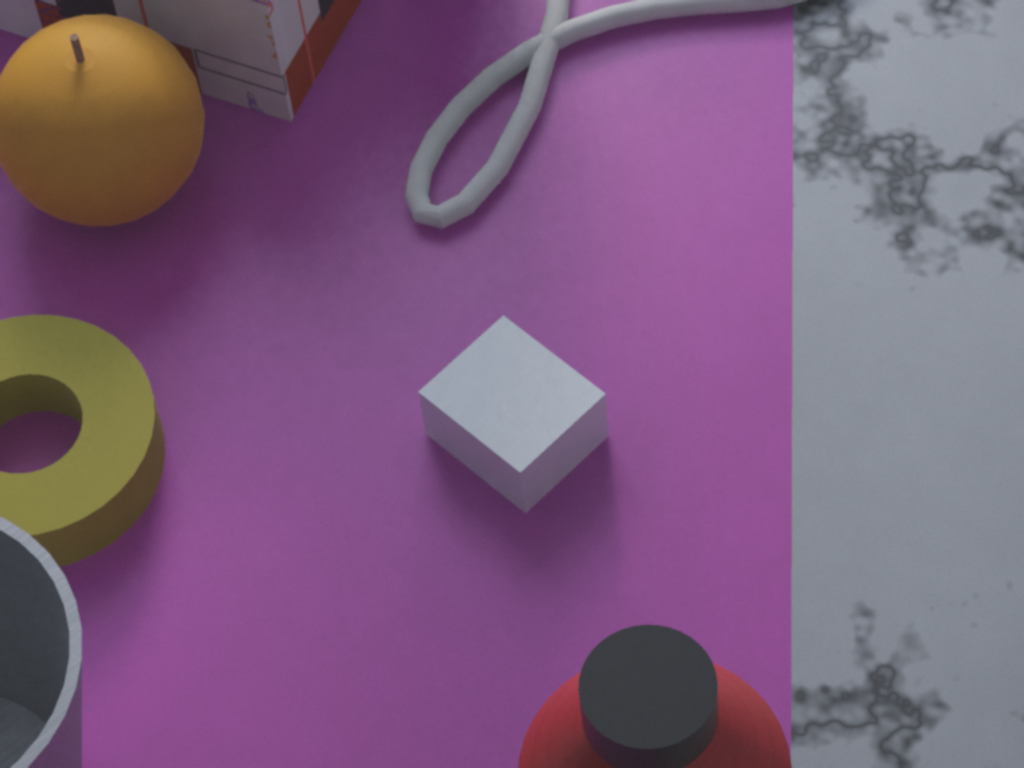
Question: Give me the range from the camera to point column 676, row 749. In meters, please.
Answer: Approx. 0.705 metres.

Question: is the block seen at column 514, row 413 closer than 1.9 metres to the camera
Answer: Yes.

Question: Estimate the camera's range to point column 621, row 717. In meters, please.
Answer: Approx. 0.707 metres.

Question: From where this photo was taken, how far away is point column 61, row 359? In meters, please.
Answer: Approx. 0.912 metres.

Question: I'd like the distance from the camera to point column 519, row 125. In meters, please.
Answer: Approx. 0.960 metres.

Question: The block seen at column 514, row 413 is how far from point column 61, row 359? In meters, please.
Answer: Approx. 0.128 metres.

Question: Quick one: depth of point column 725, row 659? In meters, please.
Answer: Approx. 0.869 metres.

Question: Range to point column 498, row 448? In meters, please.
Answer: Approx. 0.884 metres.

